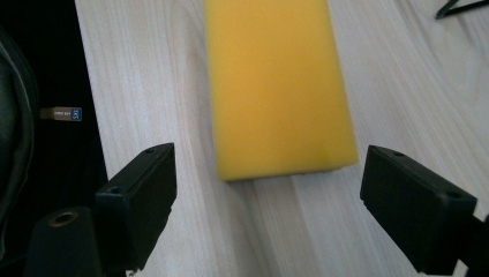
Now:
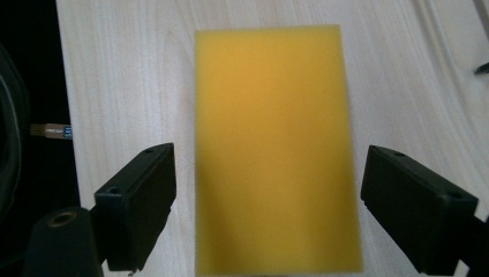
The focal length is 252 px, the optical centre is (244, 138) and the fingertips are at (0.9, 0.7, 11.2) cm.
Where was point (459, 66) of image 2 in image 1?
[422, 13]
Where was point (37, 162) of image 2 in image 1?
[47, 143]
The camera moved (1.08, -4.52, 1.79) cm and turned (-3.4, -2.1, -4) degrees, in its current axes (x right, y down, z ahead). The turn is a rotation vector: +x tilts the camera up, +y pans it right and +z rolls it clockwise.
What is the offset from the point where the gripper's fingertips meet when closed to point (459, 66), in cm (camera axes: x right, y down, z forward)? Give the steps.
Match in image 1: (422, 13)
Lens distortion: small
With the camera's turn undone = (422, 13) rotated by (3.4, 2.1, 4) degrees = (452, 4)
Shift in y = 4 − 66 = -62 px
Pixels from centre = 4 − 138 = -134 px
Depth = (focal length × move down − pixels from centre × move ahead) / shift = (252 × (-4.52) − (-134) × 1.79) / (-62) = (-1139.04 − (-239.86)) / (-62) = -899.18 / (-62) = 14.5 cm
Right of the camera ≈ 12.6 cm
Down from the camera ≈ -4.2 cm
From the fingertips = (right, down, depth) − fingertips = (12.6, -4.2, 14.5) − (0.9, 0.7, 11.2) = (11.7, -4.9, 3.3) cm
Would closing now pinch that exact spot? no
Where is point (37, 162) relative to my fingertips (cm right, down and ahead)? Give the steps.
Match in image 1: (47, 143)
Lens distortion: small
With the camera's turn undone = (47, 143) rotated by (3.4, 2.1, 4) degrees = (62, 115)
Shift in y = 115 − 162 = -47 px
Pixels from centre = 115 − 138 = -23 px
Depth = (focal length × move down − pixels from centre × move ahead) / shift = (252 × (-4.52) − (-23) × 1.79) / (-47) = (-1139.04 − (-41.17)) / (-47) = -1097.87 / (-47) = 23.4 cm
Right of the camera ≈ -19.4 cm
Down from the camera ≈ 2.3 cm
From the fingertips = (right, down, depth) − fingertips = (-19.4, 2.3, 23.4) − (0.9, 0.7, 11.2) = (-20.3, 1.6, 12.2) cm
Would closing now pinch that exact spot? no
